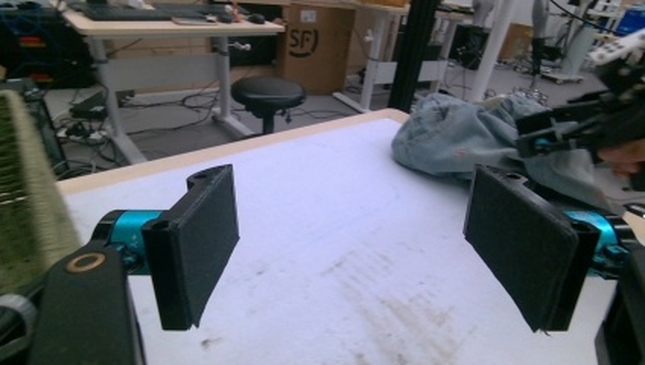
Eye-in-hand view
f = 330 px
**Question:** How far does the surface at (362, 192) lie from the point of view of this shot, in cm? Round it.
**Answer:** 43 cm.

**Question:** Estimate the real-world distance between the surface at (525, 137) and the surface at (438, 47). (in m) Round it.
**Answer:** 2.53 m.

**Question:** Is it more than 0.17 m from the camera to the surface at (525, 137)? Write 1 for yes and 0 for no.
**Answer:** 1

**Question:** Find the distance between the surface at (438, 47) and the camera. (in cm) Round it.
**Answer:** 260 cm.

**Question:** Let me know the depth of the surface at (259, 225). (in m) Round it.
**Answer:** 0.36 m.

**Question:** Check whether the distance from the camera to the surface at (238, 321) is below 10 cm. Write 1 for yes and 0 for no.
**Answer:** 0

